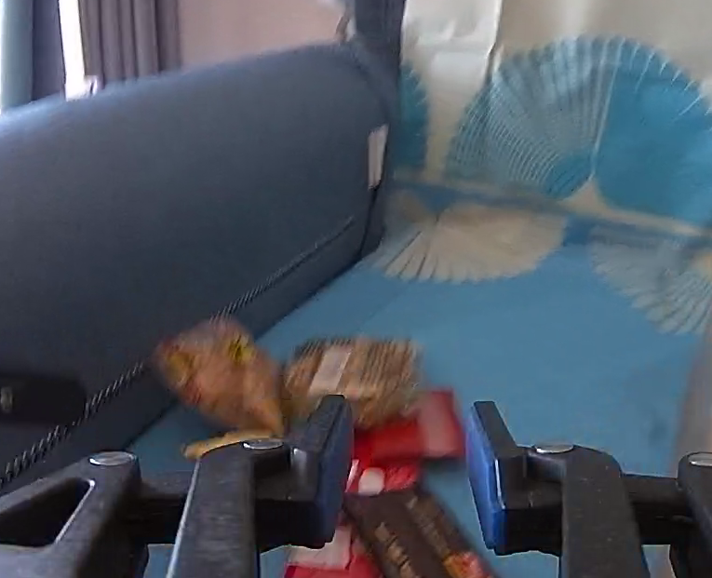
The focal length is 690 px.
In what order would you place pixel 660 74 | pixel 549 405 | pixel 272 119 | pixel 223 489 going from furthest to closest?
pixel 660 74
pixel 272 119
pixel 549 405
pixel 223 489

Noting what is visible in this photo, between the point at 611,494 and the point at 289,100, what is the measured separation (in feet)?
1.631

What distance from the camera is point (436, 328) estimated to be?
0.500 m

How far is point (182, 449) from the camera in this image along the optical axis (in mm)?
384

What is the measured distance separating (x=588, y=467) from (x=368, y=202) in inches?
21.92

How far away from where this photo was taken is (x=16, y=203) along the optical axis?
319 millimetres

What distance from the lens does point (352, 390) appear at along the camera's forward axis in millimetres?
377

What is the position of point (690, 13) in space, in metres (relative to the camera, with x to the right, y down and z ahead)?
(0.294, -0.243, 0.528)

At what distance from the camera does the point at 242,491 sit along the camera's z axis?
84 mm

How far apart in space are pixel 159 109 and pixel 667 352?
390 mm

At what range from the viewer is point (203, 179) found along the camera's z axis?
0.426 meters

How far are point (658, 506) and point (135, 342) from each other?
34.2cm

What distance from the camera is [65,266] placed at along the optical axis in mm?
328

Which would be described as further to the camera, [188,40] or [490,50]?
[188,40]

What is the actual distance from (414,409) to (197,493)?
1.016 feet

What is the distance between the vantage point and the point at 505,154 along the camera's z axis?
2.025 feet

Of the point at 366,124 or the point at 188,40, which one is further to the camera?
the point at 188,40

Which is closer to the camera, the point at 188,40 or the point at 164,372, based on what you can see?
the point at 164,372

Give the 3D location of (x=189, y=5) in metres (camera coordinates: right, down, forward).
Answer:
(-0.265, -0.436, 0.994)

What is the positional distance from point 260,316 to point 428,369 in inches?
5.05

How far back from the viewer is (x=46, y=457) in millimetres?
322

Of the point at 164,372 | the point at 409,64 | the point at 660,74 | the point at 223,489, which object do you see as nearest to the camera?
the point at 223,489

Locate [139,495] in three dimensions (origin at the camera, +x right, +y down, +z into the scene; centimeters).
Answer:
(-2.9, 2.8, 8.7)
